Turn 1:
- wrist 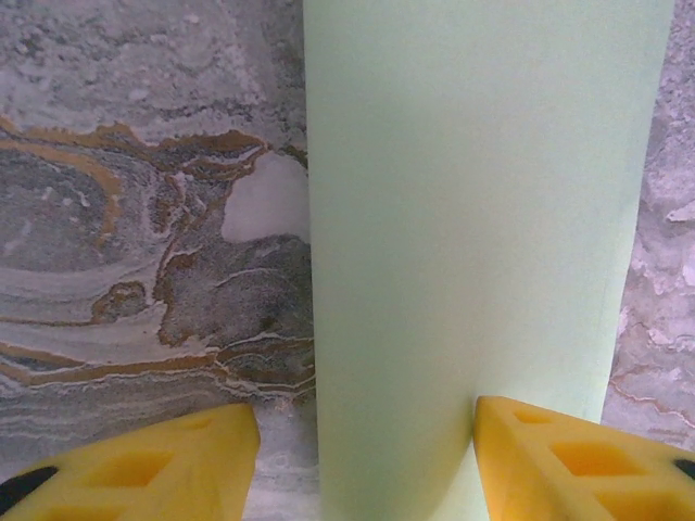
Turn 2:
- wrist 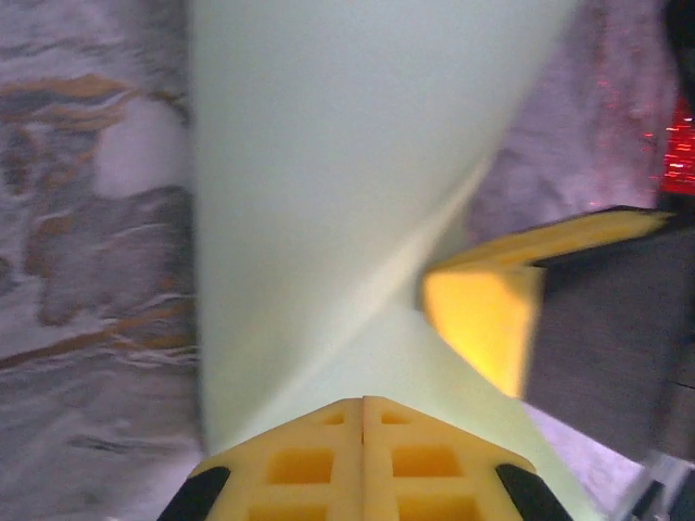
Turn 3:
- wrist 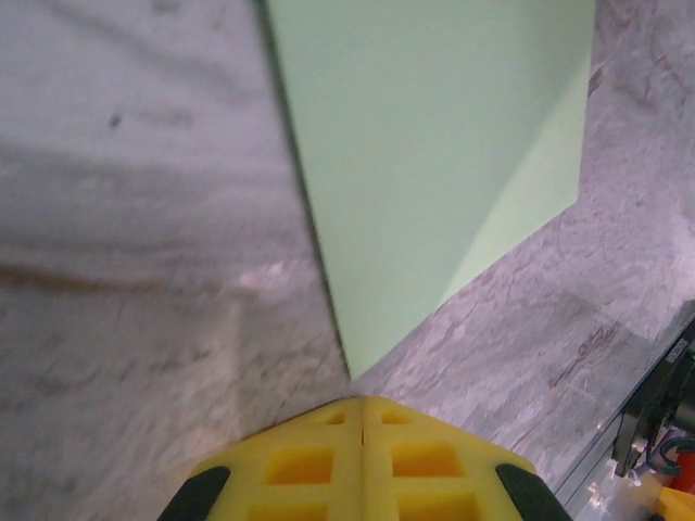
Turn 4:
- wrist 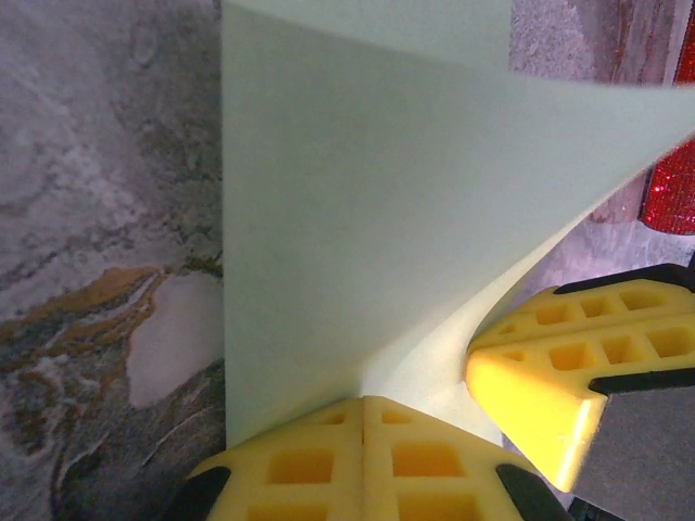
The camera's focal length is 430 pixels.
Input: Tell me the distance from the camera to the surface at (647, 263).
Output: 37.2 centimeters
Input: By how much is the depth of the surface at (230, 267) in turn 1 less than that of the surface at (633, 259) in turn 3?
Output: 12.1 centimeters
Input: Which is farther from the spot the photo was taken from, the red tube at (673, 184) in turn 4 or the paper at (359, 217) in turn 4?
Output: the red tube
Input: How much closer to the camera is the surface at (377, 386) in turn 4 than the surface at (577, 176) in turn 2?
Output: 9.8 centimeters
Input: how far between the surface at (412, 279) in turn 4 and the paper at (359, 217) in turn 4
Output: 2.5 centimeters
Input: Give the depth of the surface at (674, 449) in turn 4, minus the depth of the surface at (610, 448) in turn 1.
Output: 2.9 centimeters
